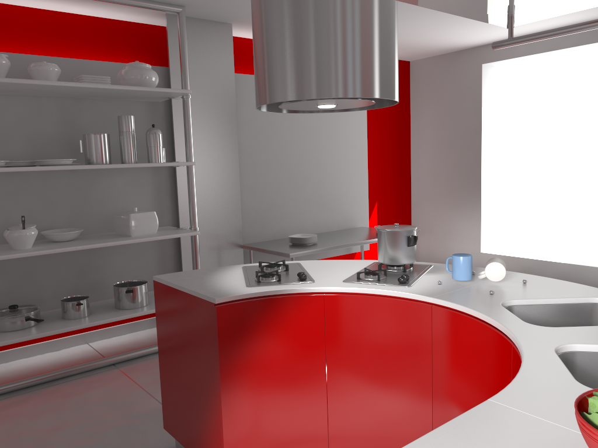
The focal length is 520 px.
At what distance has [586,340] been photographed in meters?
1.45

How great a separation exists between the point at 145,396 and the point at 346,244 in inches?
82.0

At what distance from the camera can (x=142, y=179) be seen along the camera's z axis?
4108mm

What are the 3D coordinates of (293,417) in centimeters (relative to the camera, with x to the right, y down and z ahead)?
(-2, 84, 223)

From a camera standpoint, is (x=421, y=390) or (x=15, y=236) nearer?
(x=421, y=390)

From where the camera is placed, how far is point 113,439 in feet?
8.87

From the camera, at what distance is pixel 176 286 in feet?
7.61

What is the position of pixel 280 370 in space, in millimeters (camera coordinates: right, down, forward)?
(-78, 623, 2197)

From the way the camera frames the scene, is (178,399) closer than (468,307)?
No

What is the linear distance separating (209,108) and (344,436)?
299 cm

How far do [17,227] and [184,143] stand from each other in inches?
57.6

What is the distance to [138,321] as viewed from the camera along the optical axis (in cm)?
446

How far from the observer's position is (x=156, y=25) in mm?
4396

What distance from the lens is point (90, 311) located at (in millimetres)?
3629

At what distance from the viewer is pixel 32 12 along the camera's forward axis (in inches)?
150

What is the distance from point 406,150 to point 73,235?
4298mm

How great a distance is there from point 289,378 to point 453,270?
83 centimetres

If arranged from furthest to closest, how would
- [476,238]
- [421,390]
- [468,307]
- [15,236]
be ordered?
[476,238] > [15,236] > [421,390] > [468,307]

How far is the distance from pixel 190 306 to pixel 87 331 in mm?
2406

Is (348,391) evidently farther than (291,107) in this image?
No

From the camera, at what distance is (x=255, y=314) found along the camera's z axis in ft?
7.02

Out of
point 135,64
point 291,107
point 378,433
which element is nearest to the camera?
point 378,433

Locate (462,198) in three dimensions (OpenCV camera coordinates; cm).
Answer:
(191, -30, 606)
